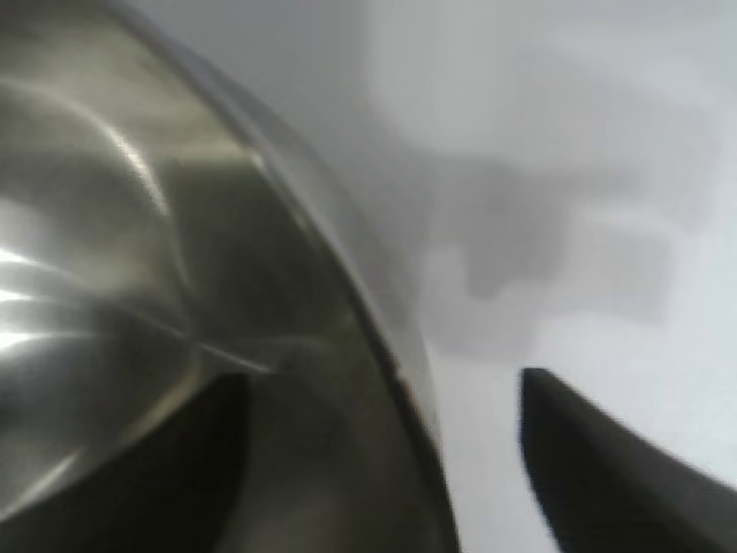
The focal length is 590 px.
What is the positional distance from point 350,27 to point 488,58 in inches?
1.42

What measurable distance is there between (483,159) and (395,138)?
2.3 cm

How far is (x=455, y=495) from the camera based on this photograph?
0.17 m

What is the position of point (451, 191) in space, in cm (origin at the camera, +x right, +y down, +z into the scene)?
(2.1, -1.9, 15.3)

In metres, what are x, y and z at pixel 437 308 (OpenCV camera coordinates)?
(0.017, 0.012, 0.159)

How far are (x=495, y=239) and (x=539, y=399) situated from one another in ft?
0.17

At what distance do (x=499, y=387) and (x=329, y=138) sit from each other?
0.265 feet

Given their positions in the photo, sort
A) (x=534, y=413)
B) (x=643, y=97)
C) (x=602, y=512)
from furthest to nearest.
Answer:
(x=643, y=97) > (x=534, y=413) > (x=602, y=512)

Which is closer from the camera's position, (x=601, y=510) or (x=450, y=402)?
(x=601, y=510)

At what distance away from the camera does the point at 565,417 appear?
0.323ft

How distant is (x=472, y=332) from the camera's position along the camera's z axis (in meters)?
0.16

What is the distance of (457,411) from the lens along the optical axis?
0.532 feet

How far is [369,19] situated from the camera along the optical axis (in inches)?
5.93

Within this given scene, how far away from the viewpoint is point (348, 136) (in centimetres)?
15.7

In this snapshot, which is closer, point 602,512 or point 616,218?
point 602,512

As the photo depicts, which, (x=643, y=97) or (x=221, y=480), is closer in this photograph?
(x=221, y=480)

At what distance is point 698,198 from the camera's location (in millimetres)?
139

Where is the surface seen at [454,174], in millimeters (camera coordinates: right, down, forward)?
(21, -23, 152)

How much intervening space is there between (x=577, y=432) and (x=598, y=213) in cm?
6.8

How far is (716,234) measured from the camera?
0.14m

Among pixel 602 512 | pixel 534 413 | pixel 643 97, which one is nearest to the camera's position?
pixel 602 512

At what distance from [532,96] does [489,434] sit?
0.09m

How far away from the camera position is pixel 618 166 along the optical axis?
142mm
